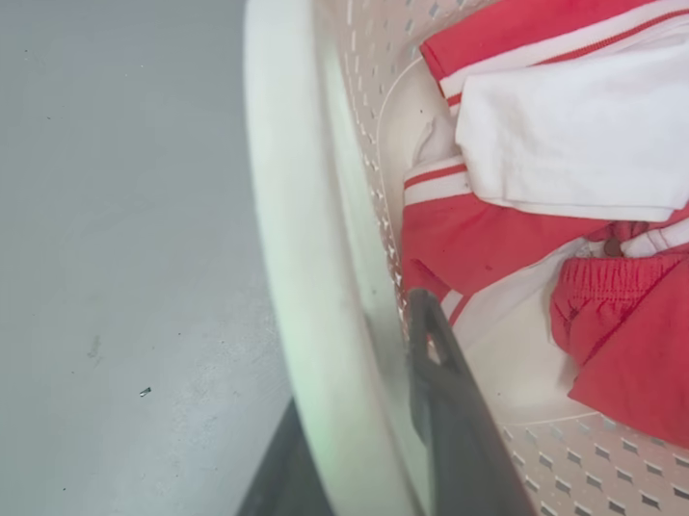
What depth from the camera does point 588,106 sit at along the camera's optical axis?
0.622 feet

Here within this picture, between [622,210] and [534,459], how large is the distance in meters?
0.124

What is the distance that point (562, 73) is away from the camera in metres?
0.187

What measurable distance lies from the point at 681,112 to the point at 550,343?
4.89 inches

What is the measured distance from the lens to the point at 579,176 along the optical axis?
0.643 ft

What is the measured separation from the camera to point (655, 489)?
185 millimetres

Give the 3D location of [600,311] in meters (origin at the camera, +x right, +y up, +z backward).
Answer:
(0.120, -0.025, -0.207)

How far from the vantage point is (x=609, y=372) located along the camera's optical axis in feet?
0.652

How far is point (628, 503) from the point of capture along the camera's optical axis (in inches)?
7.17

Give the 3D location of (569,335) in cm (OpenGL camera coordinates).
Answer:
(11.3, -3.9, -22.4)

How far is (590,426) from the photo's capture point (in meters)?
0.226

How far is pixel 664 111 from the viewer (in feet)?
0.608

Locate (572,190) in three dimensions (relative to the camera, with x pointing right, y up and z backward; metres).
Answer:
(0.100, 0.030, -0.197)

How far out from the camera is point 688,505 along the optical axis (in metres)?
0.175
